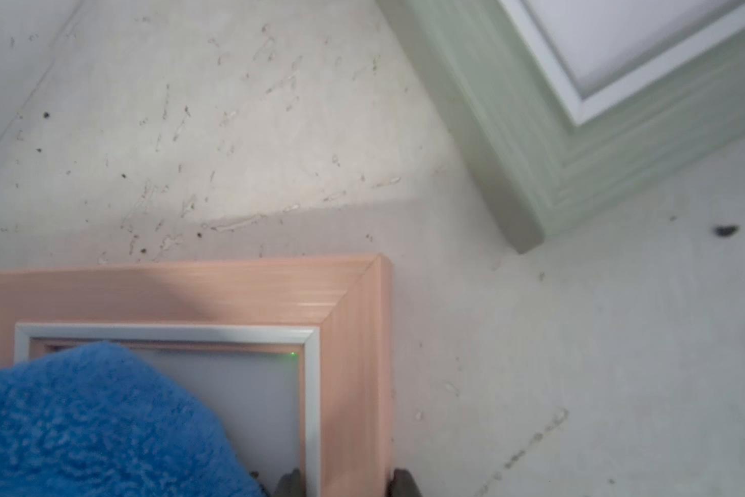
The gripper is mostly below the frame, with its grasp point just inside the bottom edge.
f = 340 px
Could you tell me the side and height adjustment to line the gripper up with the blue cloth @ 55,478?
left by 6.7cm; up by 1.8cm
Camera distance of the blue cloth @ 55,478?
about 7.9cm
